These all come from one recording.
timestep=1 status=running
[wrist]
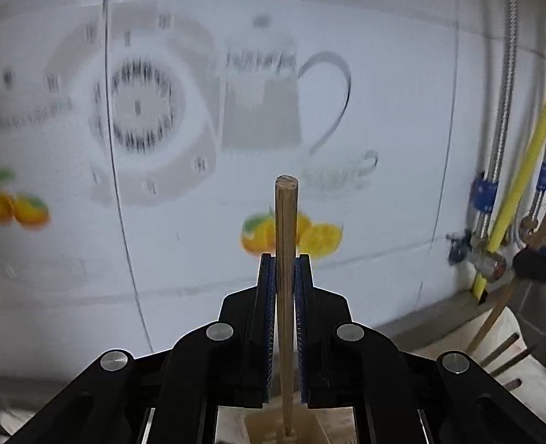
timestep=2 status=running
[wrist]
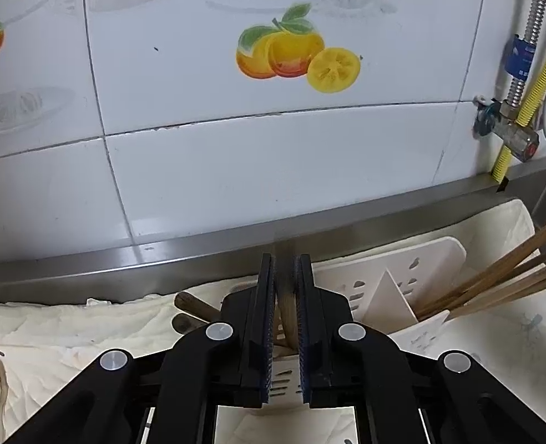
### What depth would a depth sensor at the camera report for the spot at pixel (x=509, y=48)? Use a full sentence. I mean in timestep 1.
The range from the camera to the spot at pixel (x=509, y=48) is 25.4cm.

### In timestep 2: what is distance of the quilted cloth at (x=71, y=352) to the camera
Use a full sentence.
The z-distance from the camera to the quilted cloth at (x=71, y=352) is 29.0cm.

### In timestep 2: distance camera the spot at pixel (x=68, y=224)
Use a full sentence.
The z-distance from the camera to the spot at pixel (x=68, y=224) is 25.9cm.

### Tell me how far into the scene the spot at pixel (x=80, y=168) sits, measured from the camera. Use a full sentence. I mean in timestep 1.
The photo places the spot at pixel (x=80, y=168) at a depth of 22.9cm.

